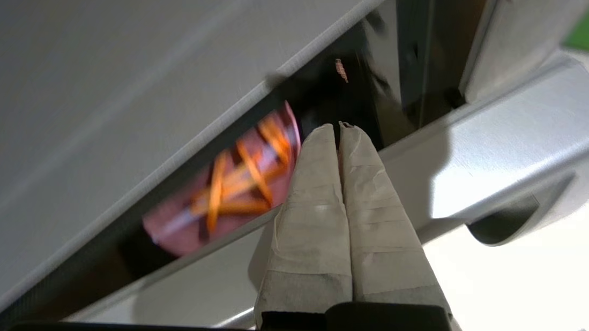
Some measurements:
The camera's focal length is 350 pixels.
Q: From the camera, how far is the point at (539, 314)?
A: around 31.6 cm
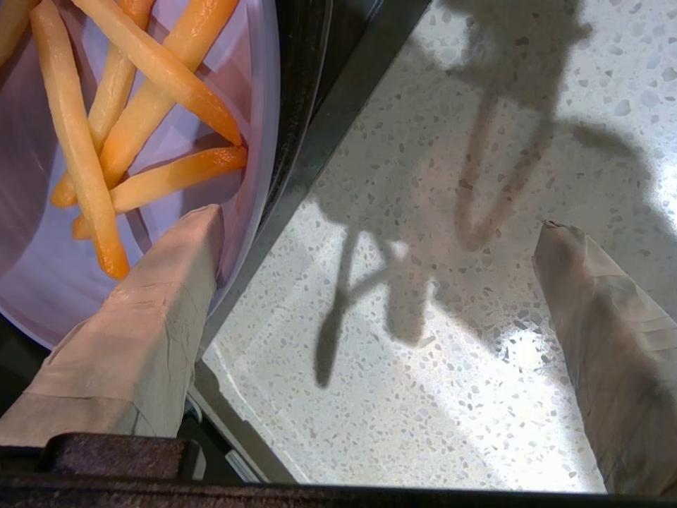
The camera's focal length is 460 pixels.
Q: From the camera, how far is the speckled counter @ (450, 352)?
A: around 20.5 cm
